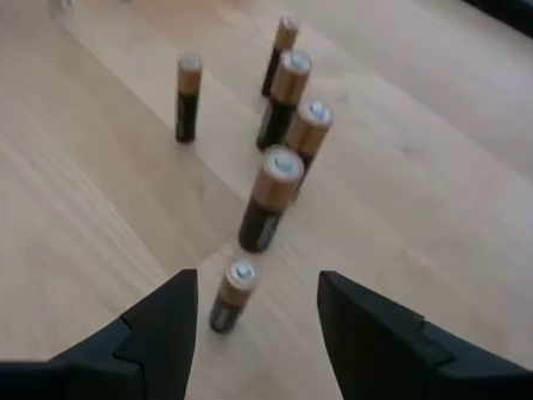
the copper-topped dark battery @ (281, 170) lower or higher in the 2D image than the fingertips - higher
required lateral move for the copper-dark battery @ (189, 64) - left
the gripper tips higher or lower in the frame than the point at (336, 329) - higher
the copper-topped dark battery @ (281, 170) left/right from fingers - right: 0.8 cm
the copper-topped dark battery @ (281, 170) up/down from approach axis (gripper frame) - up: 2.6 cm
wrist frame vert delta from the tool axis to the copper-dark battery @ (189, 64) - up: 5.8 cm
